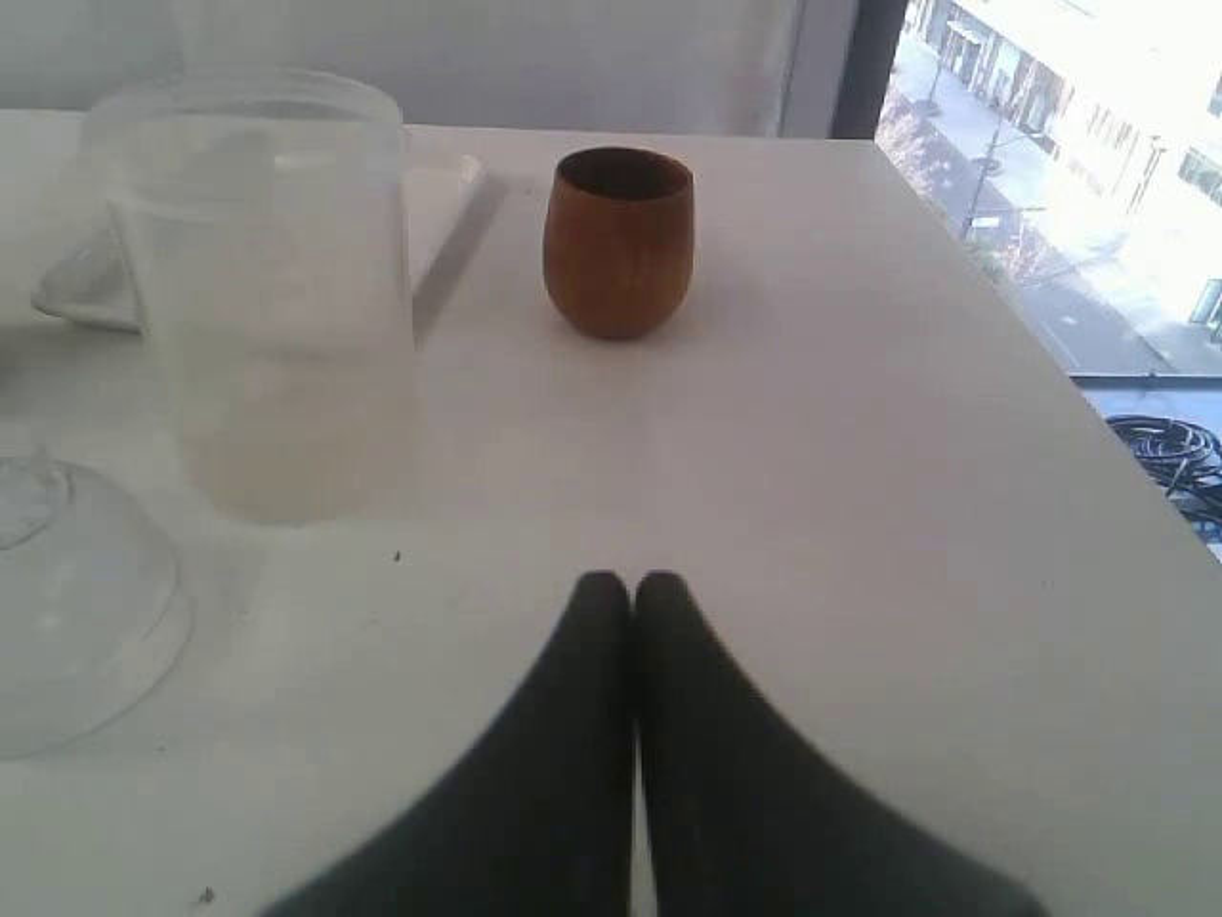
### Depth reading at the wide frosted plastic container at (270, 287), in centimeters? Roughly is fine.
~28 centimetres

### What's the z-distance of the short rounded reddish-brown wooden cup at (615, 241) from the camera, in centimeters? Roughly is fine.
~42 centimetres

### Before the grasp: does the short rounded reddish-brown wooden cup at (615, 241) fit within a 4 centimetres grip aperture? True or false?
false

